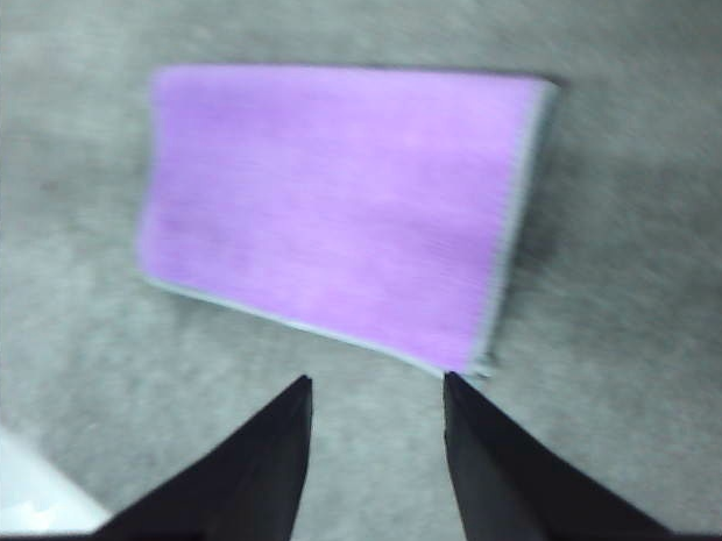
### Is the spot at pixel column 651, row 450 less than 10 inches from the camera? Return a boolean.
true

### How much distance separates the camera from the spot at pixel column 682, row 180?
18.0 centimeters

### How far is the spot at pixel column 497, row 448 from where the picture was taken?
8.8 centimeters

